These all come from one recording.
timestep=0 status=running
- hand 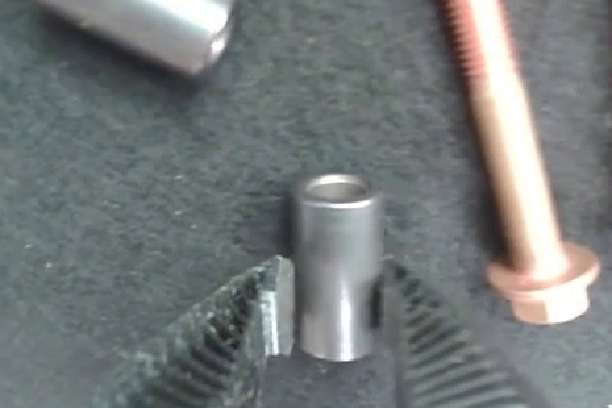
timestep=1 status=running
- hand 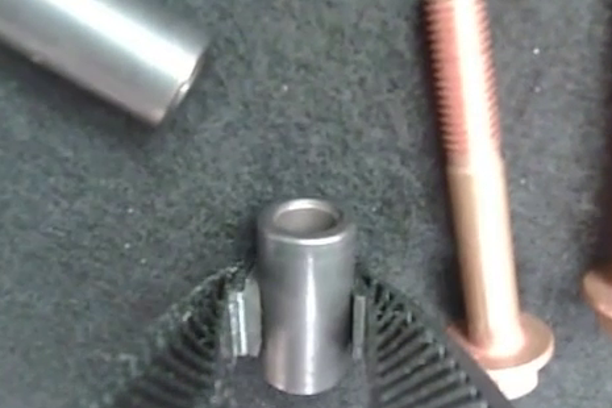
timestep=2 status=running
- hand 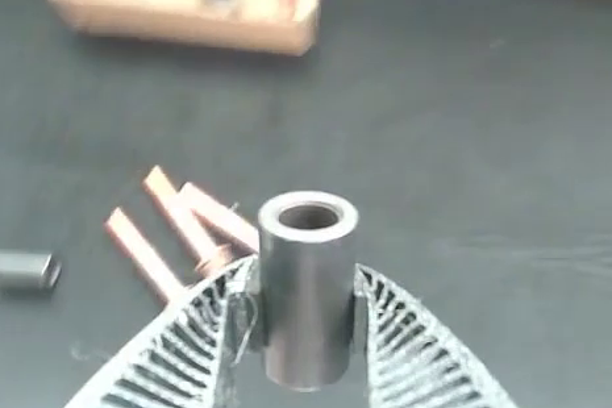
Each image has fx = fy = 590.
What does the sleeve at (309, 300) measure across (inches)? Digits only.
0.7
